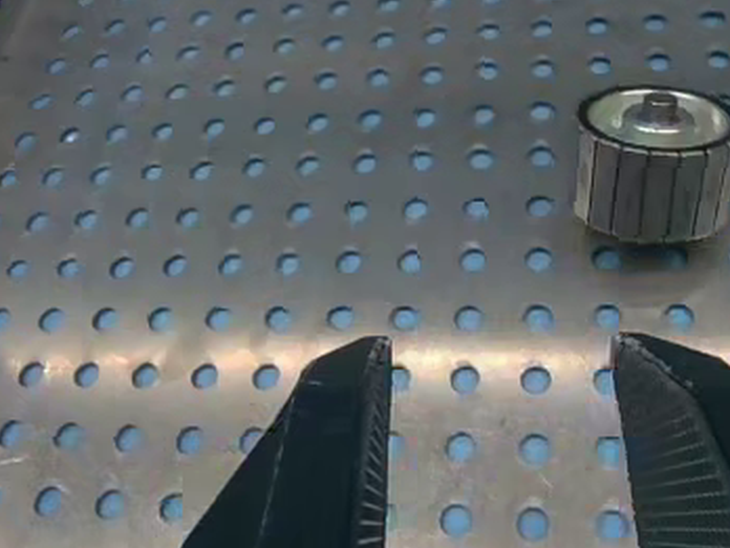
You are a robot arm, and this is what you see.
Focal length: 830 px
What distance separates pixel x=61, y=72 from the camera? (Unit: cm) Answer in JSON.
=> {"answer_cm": 28.9}
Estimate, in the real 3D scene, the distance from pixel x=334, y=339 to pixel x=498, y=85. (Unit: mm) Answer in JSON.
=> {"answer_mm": 93}
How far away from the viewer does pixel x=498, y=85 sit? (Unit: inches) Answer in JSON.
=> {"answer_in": 9.6}
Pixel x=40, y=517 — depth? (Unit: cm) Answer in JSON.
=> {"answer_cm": 19.8}
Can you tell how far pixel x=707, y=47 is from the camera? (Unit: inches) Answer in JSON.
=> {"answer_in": 9.3}
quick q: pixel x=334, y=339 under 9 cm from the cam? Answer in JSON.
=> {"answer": false}
